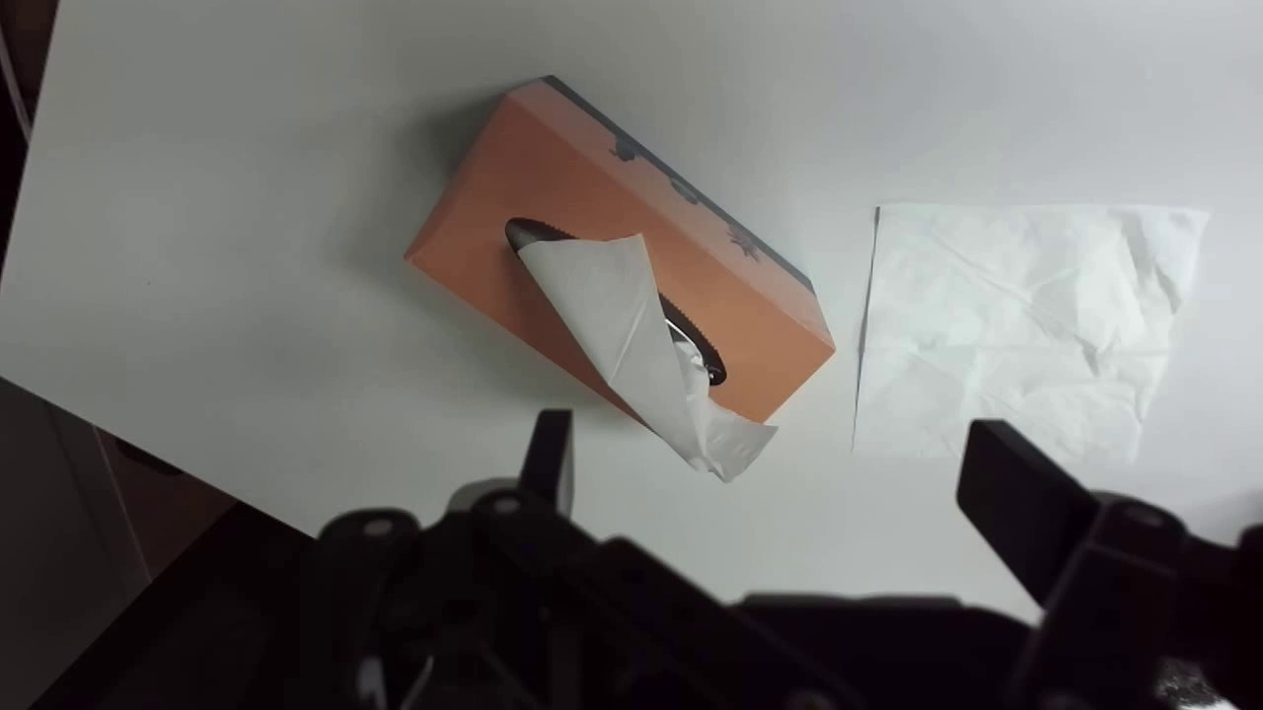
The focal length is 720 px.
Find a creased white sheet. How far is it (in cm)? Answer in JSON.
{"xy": [1028, 297], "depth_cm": 52.4}
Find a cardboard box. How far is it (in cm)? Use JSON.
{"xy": [558, 171], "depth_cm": 38.9}
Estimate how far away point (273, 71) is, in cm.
50.4
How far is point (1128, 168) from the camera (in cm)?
48.0
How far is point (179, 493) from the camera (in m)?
1.765
